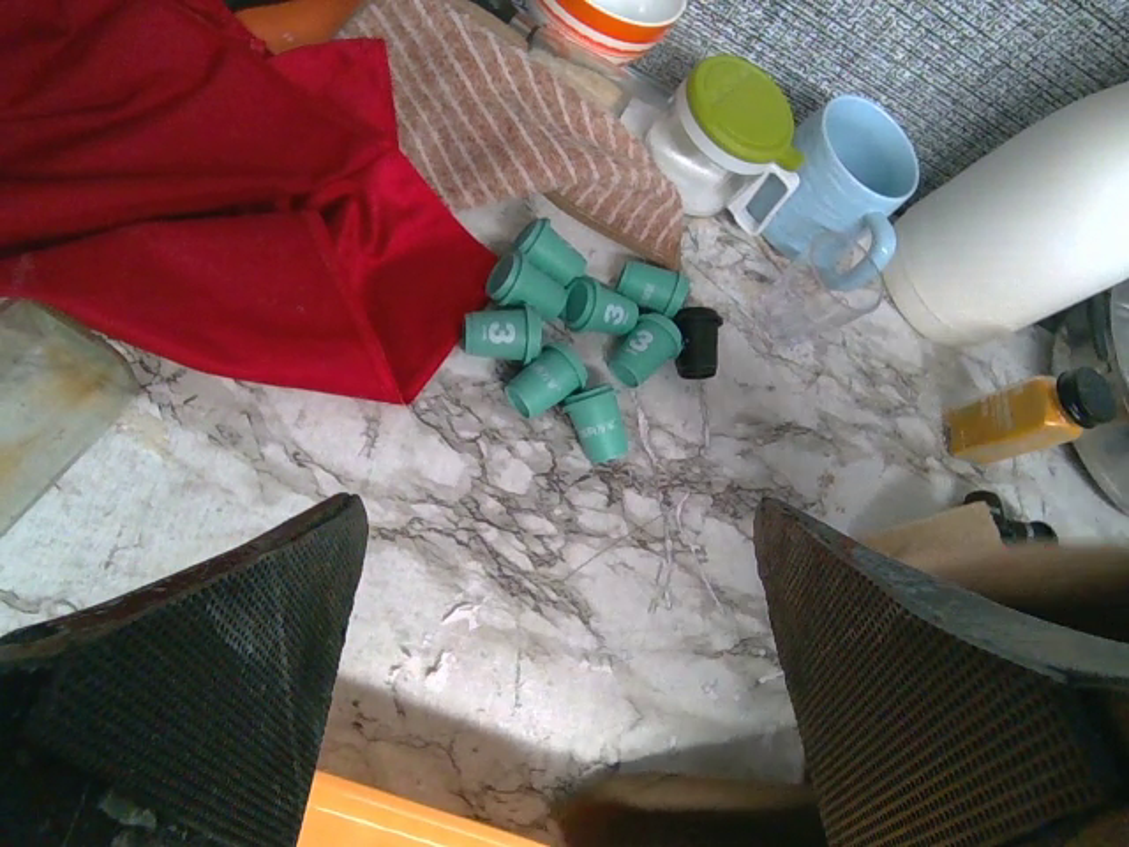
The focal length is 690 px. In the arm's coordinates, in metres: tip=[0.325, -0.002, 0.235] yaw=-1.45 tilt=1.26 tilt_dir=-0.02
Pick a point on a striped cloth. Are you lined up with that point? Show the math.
Striped cloth: pixel (491, 131)
Where the gripper would land if lowered straight down: (371, 608)
Offset right in the image ≈ 0.039 m
Offset up in the image ≈ 0.281 m
Image right, in the arm's axes = (cos(yaw), sin(yaw)) = (cos(-1.45), sin(-1.45)) = (0.121, -0.993)
Image up, in the arm's axes = (-sin(yaw), cos(yaw)) = (0.993, 0.121)
Move = offset right × image right + offset up × image up = 0.039 × (0.121, -0.993) + 0.281 × (0.993, 0.121) = (0.284, -0.005) m
New position = tip + move = (0.325, -0.002) + (0.284, -0.005) = (0.609, -0.007) m
Distance to move = √(0.284² + (-0.005)²) = 0.284 m
Lined up (within 0.02 m)? 0.284 ≥ 0.02, so no
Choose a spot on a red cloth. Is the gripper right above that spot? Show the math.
Red cloth: pixel (214, 198)
Where the gripper would land if lowered straight down: (371, 608)
Offset right in the image ≈ -0.103 m
Offset up in the image ≈ 0.199 m
Image right, in the arm's axes = (cos(yaw), sin(yaw)) = (cos(-1.45), sin(-1.45)) = (0.121, -0.993)
Image up, in the arm's axes = (-sin(yaw), cos(yaw)) = (0.993, 0.121)
Move = offset right × image right + offset up × image up = -0.103 × (0.121, -0.993) + 0.199 × (0.993, 0.121) = (0.185, 0.126) m
New position = tip + move = (0.325, -0.002) + (0.185, 0.126) = (0.510, 0.124) m
Distance to move = √(0.185² + 0.126²) = 0.224 m
Lined up (within 0.02 m)? 0.224 ≥ 0.02, so no
